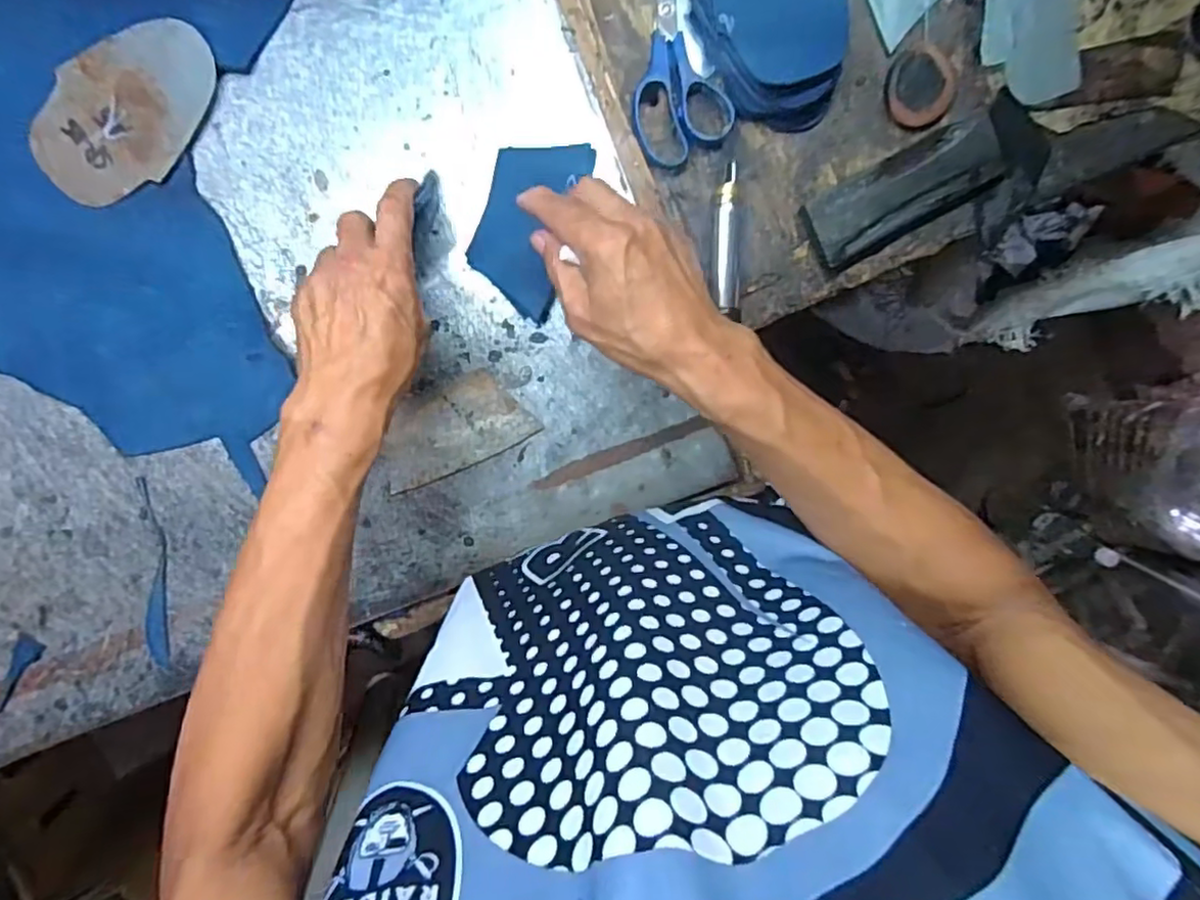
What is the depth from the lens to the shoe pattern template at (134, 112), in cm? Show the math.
Opposite edges: (32, 155), (215, 62)
Real span across the line of sight ~ 13.8 cm
Apparent span = sqrt((215 - 32)**2 + (155 - 62)**2) = 205 px
Focal length ~ 650 px
Depth = focal length * real span / apparent span = 650 * 13.8 / 205 = 43.8 cm
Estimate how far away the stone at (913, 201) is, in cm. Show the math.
Opposite edges: (811, 244), (998, 140)
Real span across the line of sight ~ 16.1 cm
Apparent span = sqrt((998 - 811)**2 + (244 - 140)**2) = 214 px
Depth = focal length * real span / apparent span = 650 * 16.1 / 214 = 48.9 cm
